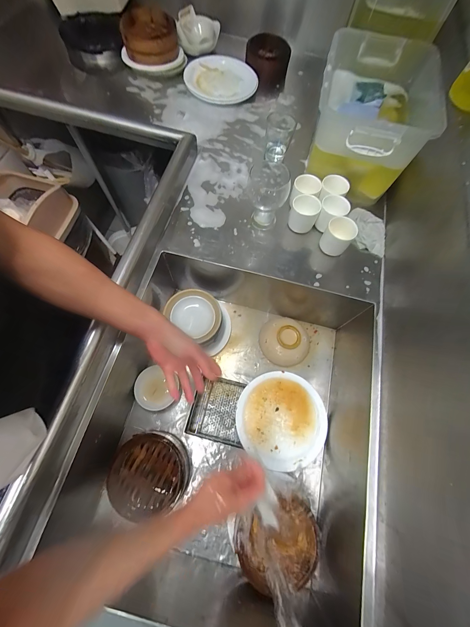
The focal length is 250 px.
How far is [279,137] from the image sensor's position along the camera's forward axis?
763 millimetres

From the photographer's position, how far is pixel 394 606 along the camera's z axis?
34.4 cm

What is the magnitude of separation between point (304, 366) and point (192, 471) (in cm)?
39.1

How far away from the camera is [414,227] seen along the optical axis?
604 millimetres

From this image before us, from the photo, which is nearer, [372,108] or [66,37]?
[372,108]

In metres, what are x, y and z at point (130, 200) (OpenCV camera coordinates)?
(-0.532, -0.574, 1.265)

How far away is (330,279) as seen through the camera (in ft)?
1.956

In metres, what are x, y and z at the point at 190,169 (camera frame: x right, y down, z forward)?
(-0.121, -0.387, 0.673)

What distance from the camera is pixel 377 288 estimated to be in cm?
57.9

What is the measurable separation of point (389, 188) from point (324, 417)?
600 millimetres

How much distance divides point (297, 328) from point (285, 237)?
0.245 meters

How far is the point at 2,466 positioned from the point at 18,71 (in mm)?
1581

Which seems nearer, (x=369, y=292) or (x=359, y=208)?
(x=369, y=292)

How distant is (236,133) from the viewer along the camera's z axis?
0.756 metres

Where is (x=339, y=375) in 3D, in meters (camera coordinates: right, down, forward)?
(0.281, 0.167, 0.673)

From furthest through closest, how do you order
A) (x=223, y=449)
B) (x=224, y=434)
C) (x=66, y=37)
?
(x=66, y=37) > (x=224, y=434) > (x=223, y=449)

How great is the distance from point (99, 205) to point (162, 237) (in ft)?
2.598

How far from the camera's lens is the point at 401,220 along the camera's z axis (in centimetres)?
61.8

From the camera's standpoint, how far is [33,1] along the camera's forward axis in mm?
899

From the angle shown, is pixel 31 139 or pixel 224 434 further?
pixel 31 139

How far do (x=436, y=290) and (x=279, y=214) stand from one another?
15.00 inches

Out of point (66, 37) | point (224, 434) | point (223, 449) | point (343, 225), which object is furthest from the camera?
point (66, 37)

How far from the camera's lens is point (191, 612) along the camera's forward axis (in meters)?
0.397
